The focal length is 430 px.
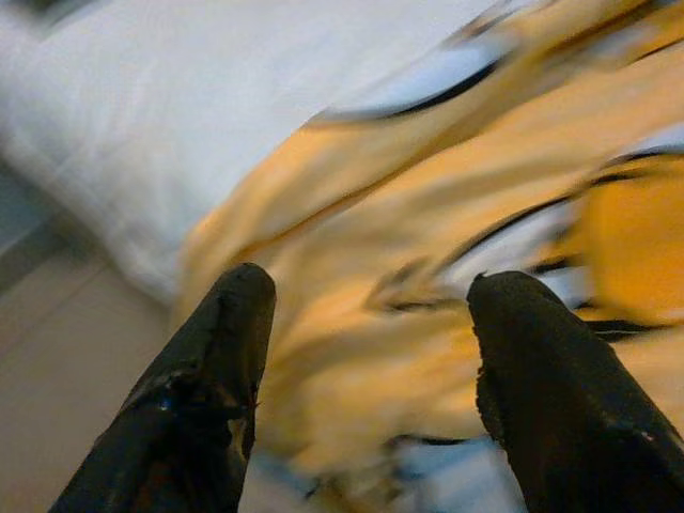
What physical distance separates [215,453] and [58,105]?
1.672ft

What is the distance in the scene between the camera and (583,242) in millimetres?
183

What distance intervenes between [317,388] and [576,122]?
0.646 feet

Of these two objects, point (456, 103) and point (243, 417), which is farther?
point (456, 103)

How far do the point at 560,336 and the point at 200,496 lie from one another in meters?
0.062

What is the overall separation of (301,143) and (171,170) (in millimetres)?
166

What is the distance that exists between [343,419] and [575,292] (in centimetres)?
12.8

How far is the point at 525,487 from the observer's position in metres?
0.075

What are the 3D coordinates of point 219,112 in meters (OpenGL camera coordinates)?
(-0.097, 0.112, -0.343)

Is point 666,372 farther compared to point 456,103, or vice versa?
point 456,103

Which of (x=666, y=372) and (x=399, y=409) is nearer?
(x=666, y=372)

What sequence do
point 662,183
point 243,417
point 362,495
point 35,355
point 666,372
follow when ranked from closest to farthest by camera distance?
1. point 243,417
2. point 666,372
3. point 662,183
4. point 362,495
5. point 35,355

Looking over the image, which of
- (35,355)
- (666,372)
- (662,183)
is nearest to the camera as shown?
(666,372)

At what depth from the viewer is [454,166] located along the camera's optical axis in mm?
219

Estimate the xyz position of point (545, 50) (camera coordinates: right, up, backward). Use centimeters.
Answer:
(11.1, 10.9, -23.0)

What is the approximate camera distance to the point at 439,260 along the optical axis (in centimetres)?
21.2

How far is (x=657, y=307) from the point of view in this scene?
16.7 cm

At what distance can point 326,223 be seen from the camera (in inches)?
8.70

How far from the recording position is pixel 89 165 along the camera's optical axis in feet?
1.383

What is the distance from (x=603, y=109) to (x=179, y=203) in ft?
0.938

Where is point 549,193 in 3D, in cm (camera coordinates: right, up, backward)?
(10.1, 2.8, -20.6)

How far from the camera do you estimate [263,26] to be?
1.316ft

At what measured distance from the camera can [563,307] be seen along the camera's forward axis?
8.2 centimetres
